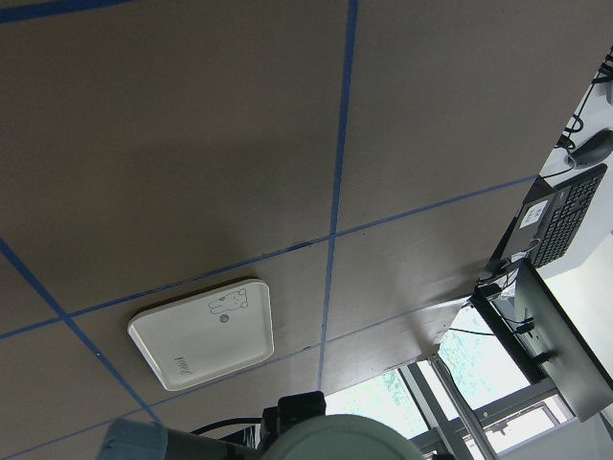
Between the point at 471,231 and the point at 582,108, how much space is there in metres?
0.311

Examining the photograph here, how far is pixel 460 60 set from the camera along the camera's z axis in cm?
52.1

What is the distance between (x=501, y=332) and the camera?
1174 millimetres

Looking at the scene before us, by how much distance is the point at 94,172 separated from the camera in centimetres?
45.5

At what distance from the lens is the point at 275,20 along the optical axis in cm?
40.3

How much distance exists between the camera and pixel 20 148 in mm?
406

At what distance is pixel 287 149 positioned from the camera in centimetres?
52.7

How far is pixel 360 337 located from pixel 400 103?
2.198 ft

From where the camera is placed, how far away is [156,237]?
557 mm

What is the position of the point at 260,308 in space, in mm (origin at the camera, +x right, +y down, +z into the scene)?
(-81, 134, 779)

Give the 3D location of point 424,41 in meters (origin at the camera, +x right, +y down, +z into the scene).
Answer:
(0.128, -0.206, 0.481)

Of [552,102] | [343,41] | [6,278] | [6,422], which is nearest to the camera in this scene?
[343,41]

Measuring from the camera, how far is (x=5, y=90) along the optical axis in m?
0.364

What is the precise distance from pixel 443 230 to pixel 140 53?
1.988 ft

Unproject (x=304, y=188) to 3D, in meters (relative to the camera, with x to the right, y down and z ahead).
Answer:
(-0.003, -0.058, 0.589)

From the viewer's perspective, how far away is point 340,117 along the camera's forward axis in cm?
51.8

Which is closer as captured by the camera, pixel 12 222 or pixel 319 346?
pixel 12 222

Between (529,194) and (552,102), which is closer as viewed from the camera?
(552,102)

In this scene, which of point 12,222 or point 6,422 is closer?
point 12,222

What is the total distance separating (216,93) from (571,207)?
3.505 ft

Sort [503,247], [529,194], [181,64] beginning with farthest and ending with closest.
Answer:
[503,247]
[529,194]
[181,64]

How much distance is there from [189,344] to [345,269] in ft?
1.004

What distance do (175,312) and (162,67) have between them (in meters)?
0.409
